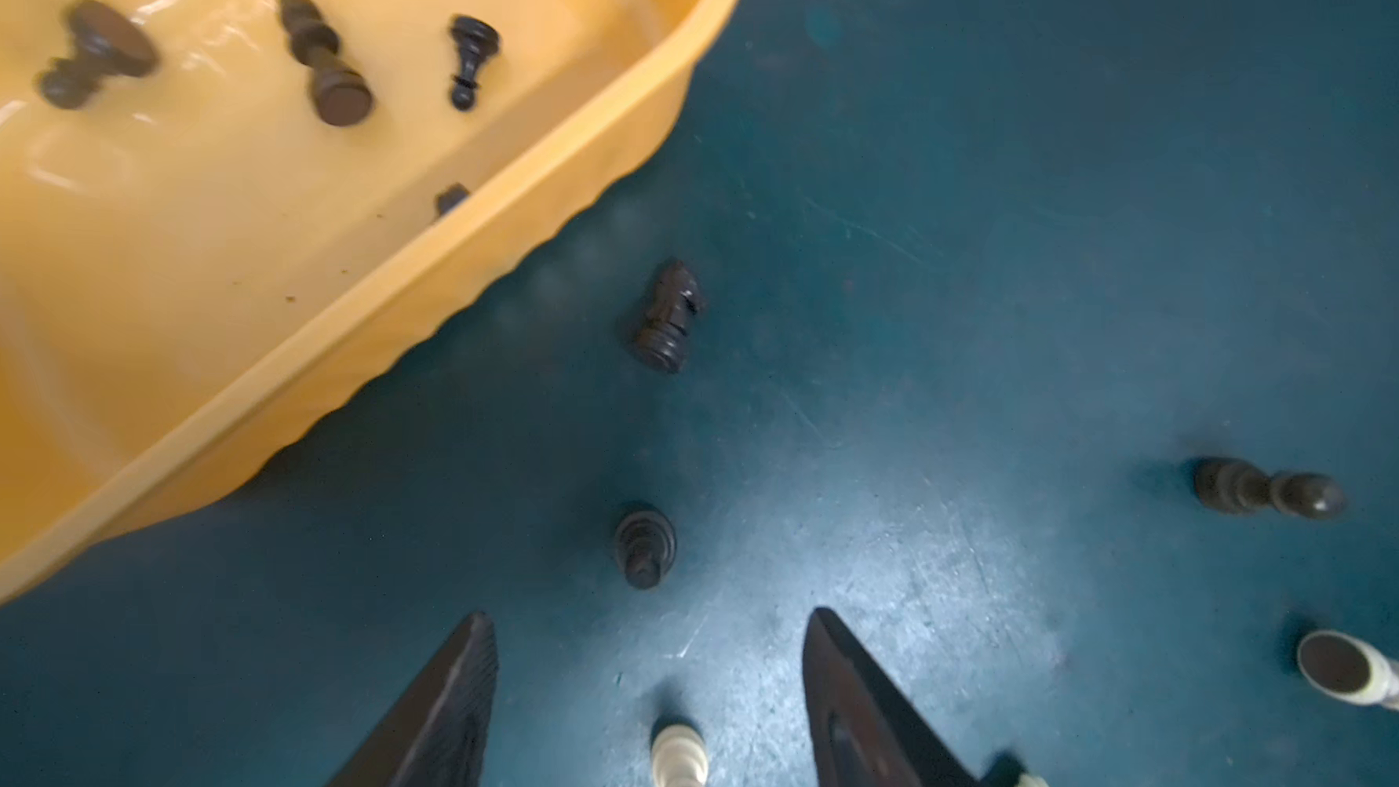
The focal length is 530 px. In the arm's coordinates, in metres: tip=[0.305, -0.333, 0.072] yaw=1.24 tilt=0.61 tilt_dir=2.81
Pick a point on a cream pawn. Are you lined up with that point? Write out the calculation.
Cream pawn: pixel (682, 784)
Where the gripper would land if lowered straight down: (646, 578)
Error right in the picture ≈ 0.009 m
Error up in the picture ≈ -0.045 m
Picture right, in the arm's axes = (cos(yaw), sin(yaw)) = (cos(1.24), sin(1.24)) = (0.325, 0.946)
Picture up, in the arm's axes = (-sin(yaw), cos(yaw)) = (-0.946, 0.325)
Move = error right × picture right + error up × picture up = 0.009 × (0.325, 0.946) + (-0.045) × (-0.946, 0.325) = (0.045, -0.006) m
Goal = tip + move = (0.305, -0.333) + (0.045, -0.006) = (0.350, -0.339) m
Length of the move = √(0.045² + (-0.006)²) = 0.045 m
Lined up (within 0.02 m)? 0.045 ≥ 0.02, so no
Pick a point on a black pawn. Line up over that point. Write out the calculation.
Black pawn: pixel (643, 548)
Where the gripper would land if lowered straight down: (646, 578)
Error right in the picture ≈ -0.001 m
Error up in the picture ≈ 0.007 m
Picture right, in the arm's axes = (cos(yaw), sin(yaw)) = (cos(1.24), sin(1.24)) = (0.325, 0.946)
Picture up, in the arm's axes = (-sin(yaw), cos(yaw)) = (-0.946, 0.325)
Move = error right × picture right + error up × picture up = -0.001 × (0.325, 0.946) + 0.007 × (-0.946, 0.325) = (-0.007, 0.001) m
Goal = tip + move = (0.305, -0.333) + (-0.007, 0.001) = (0.298, -0.332) m
Length of the move = √((-0.007)² + 0.001²) = 0.007 m
Lined up to begin with (within 0.02 m)? 0.007 < 0.02, so yes
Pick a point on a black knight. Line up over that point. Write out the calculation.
Black knight: pixel (666, 317)
Where the gripper would land if lowered straight down: (646, 578)
Error right in the picture ≈ 0.005 m
Error up in the picture ≈ 0.067 m
Picture right, in the arm's axes = (cos(yaw), sin(yaw)) = (cos(1.24), sin(1.24)) = (0.325, 0.946)
Picture up, in the arm's axes = (-sin(yaw), cos(yaw)) = (-0.946, 0.325)
Move = error right × picture right + error up × picture up = 0.005 × (0.325, 0.946) + 0.067 × (-0.946, 0.325) = (-0.062, 0.027) m
Goal = tip + move = (0.305, -0.333) + (-0.062, 0.027) = (0.243, -0.306) m
Length of the move = √((-0.062)² + 0.027²) = 0.068 m
Lined up to begin with (within 0.02 m)? 0.068 ≥ 0.02, so no
